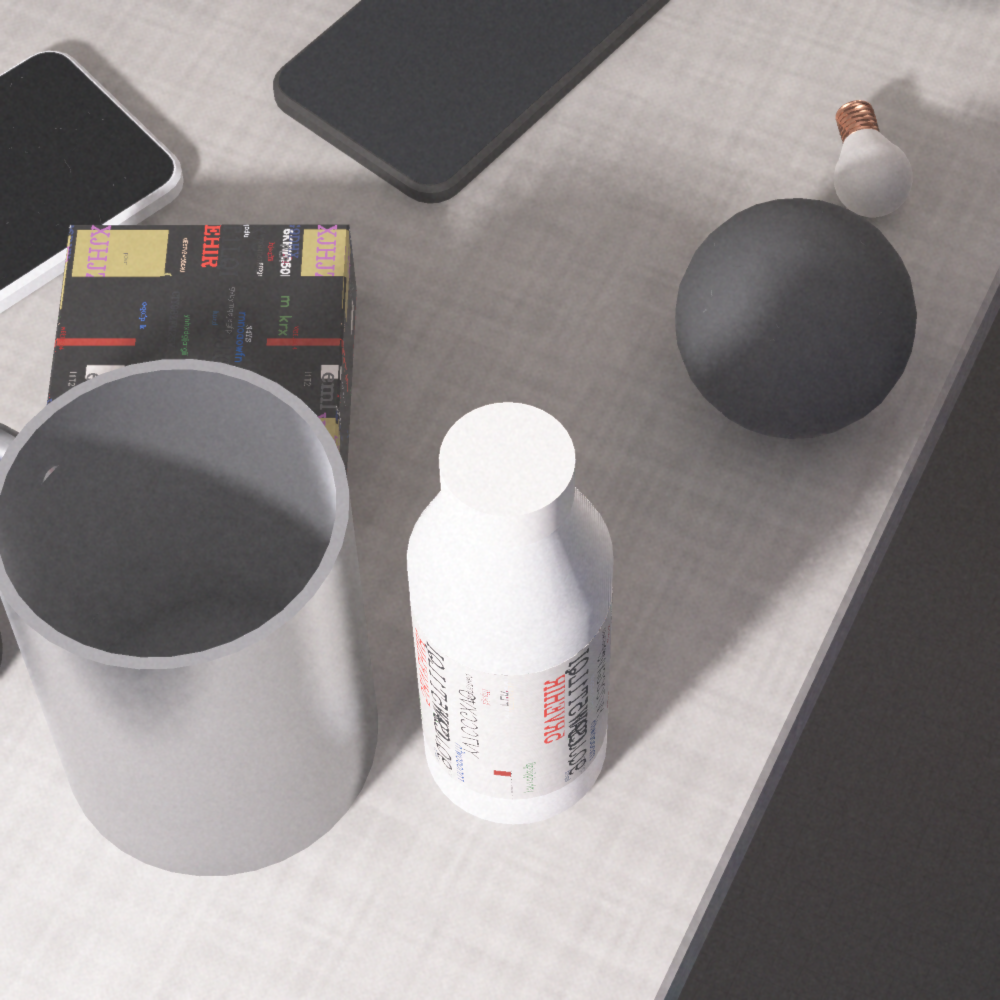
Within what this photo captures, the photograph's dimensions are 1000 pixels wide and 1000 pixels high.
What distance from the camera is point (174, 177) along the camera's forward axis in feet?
2.53

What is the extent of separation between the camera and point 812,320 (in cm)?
67.5

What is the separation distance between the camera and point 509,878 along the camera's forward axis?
25.82 inches

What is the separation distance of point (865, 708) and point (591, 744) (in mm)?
894

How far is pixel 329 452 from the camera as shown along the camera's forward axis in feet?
1.95

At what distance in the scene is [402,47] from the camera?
79.8cm

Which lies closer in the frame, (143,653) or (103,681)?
(103,681)

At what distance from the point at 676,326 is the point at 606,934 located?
0.562 feet

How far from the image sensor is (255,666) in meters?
0.57

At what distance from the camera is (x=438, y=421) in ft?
2.40

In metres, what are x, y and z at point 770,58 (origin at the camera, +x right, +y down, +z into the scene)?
(0.085, -0.139, 0.804)

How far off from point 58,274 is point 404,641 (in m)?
0.16

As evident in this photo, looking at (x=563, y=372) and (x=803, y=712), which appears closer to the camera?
(x=803, y=712)

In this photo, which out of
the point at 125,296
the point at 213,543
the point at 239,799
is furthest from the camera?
the point at 125,296

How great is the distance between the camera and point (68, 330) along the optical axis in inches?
28.00

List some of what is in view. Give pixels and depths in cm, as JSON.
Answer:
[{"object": "bulb", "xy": [869, 164], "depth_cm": 75.1}, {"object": "ball", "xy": [795, 318], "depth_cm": 67.5}]

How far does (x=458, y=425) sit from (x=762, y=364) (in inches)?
5.54

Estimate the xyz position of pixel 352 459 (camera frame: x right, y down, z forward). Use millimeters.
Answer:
(-42, -12, 726)
